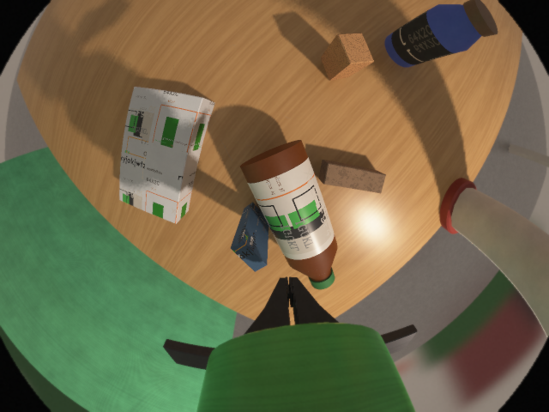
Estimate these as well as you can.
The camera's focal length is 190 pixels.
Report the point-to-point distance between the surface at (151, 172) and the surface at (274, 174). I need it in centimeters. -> 12.0
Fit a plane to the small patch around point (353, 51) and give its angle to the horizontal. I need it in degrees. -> 0
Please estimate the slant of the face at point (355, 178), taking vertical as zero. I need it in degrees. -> 90
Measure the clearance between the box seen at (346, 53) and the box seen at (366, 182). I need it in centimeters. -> 8.2
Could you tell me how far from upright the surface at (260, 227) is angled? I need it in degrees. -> 0
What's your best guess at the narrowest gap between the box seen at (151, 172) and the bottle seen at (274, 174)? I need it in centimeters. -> 4.8
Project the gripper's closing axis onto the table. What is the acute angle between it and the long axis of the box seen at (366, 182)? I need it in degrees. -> 8
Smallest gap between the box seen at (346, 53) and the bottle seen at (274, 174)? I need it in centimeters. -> 7.0
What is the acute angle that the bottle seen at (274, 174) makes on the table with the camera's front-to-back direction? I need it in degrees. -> 23
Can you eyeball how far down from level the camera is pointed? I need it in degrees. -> 67
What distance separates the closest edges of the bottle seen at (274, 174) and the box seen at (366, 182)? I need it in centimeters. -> 0.6
